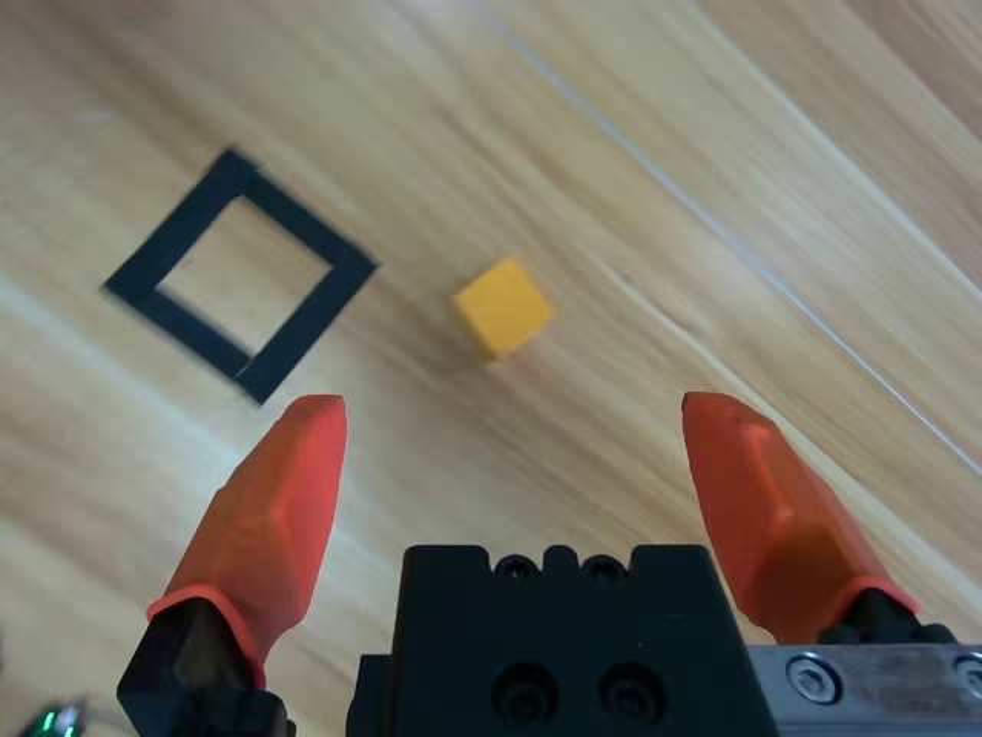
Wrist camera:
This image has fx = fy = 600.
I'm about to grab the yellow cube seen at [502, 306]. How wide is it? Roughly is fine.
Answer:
Maybe 4 centimetres.
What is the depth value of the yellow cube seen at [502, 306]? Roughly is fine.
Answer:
About 32 centimetres from the camera.
